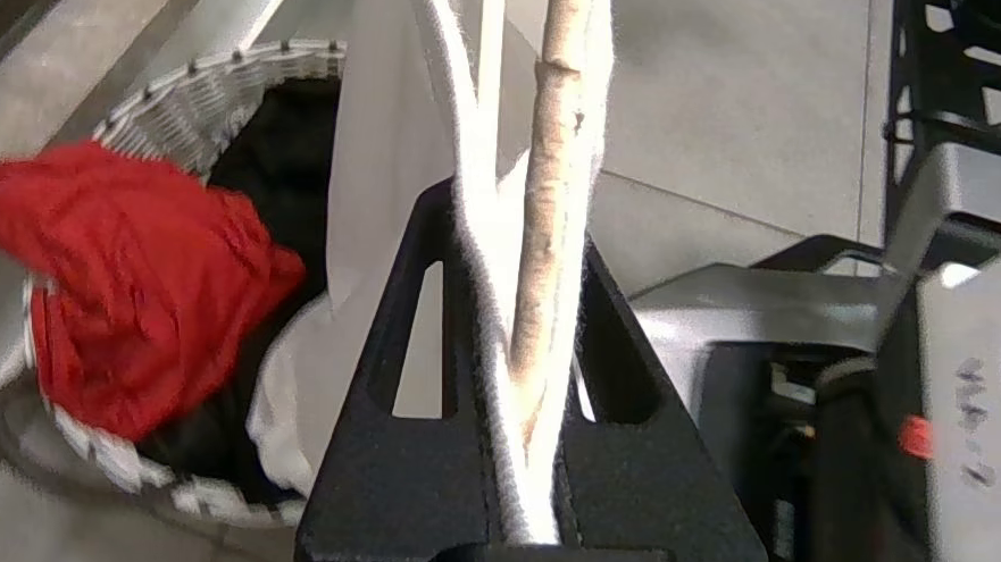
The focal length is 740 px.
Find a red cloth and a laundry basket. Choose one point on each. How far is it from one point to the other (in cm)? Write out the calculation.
Red cloth: at (164, 262), depth ≈ 48.3 cm
Laundry basket: at (178, 120), depth ≈ 62.9 cm
Offset in the image plane ≈ 12.1 cm
Depth offset = 62.9 − 48.3 = 14.6 cm
Straight-line distance = √(offset in the image plane² + depth offset²) = √(12.1² + 14.6²) = 19.0 cm
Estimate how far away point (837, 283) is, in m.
0.665
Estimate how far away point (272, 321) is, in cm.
52.1
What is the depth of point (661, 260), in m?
0.941
